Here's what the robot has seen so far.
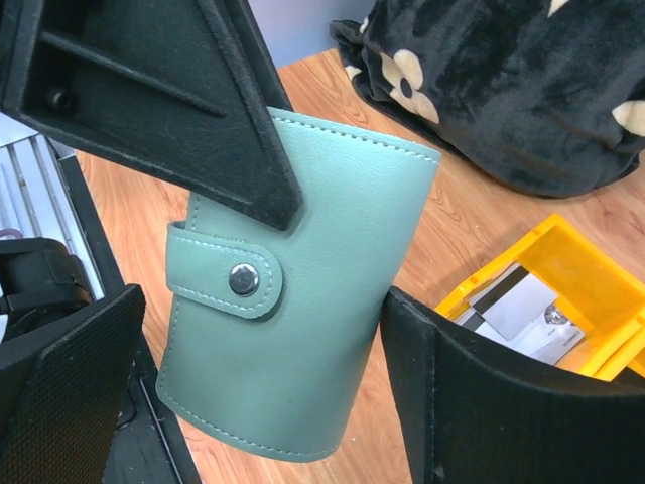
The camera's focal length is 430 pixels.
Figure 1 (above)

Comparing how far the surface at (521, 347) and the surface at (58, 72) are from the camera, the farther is the surface at (521, 347).
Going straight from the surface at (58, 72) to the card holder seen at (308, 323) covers 3.8 inches.
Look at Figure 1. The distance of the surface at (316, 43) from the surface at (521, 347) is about 20.6 inches.
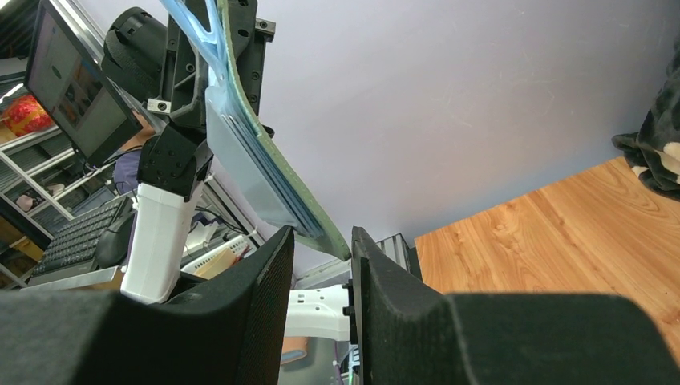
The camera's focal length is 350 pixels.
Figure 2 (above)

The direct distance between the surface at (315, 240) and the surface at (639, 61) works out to 28.8 inches.
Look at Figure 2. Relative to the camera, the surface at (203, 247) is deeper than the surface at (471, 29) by 23.5 inches.
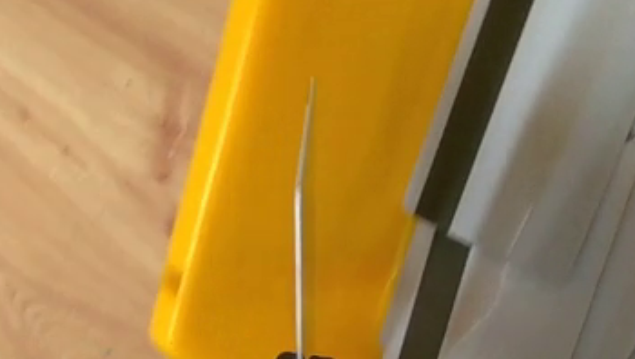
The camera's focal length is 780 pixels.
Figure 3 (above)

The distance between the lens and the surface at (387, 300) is 8.7 inches.
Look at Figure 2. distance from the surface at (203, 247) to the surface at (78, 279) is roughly 24.7 inches
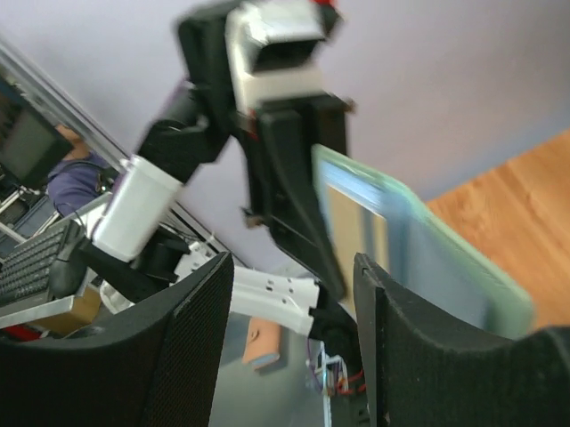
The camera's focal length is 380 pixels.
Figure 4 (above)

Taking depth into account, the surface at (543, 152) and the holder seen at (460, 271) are 25.4 inches apart.
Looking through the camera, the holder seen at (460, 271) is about 5.5 inches away.
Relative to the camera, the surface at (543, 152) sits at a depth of 25.2 inches.
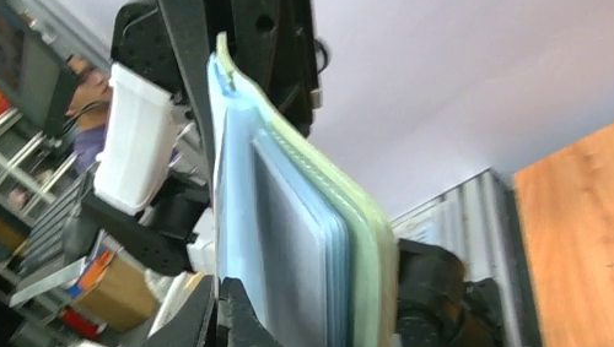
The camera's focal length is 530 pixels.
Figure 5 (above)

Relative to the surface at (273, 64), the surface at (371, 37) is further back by 17.3 inches.
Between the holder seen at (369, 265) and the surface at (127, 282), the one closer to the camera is the holder seen at (369, 265).
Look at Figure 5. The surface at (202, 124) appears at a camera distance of 8.7 inches.
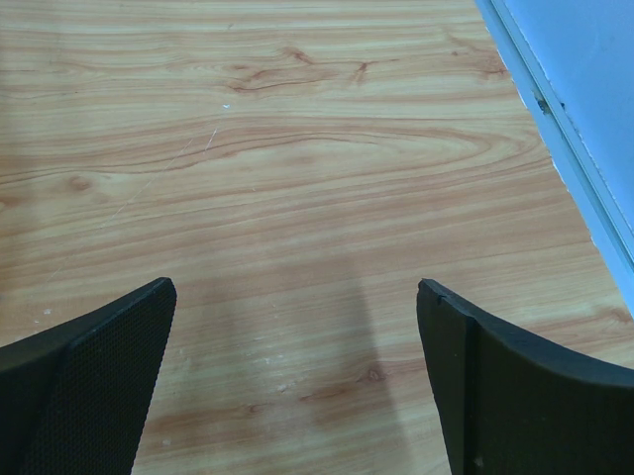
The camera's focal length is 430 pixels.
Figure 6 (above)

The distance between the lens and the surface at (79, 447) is 3.5 inches.
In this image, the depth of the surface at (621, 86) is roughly 11.7 inches.
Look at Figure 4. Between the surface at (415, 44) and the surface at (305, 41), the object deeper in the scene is the surface at (415, 44).
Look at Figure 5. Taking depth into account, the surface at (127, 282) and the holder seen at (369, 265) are 166.8 inches apart.
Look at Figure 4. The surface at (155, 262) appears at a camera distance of 20.4 inches.
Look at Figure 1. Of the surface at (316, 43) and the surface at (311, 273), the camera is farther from the surface at (316, 43).
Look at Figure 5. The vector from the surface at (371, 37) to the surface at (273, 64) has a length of 18.3 inches.
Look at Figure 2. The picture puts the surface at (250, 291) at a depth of 3.1 inches.
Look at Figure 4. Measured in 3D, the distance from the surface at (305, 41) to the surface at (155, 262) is 15.2 inches.
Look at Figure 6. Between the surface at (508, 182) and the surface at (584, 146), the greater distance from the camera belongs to the surface at (584, 146).
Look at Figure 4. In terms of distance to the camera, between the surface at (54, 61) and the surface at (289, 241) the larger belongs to the surface at (54, 61).
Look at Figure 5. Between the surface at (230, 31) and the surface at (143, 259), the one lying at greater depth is the surface at (143, 259).
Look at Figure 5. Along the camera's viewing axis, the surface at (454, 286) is 18.9 inches out.
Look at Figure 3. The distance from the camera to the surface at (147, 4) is 12.2 inches.
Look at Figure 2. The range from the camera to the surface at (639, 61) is 23.3 inches.
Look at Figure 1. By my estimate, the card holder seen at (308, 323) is 5.0 inches from the camera.
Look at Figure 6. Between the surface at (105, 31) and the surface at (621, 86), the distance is 13.3 inches.
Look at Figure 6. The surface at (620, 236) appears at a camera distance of 11.6 inches.
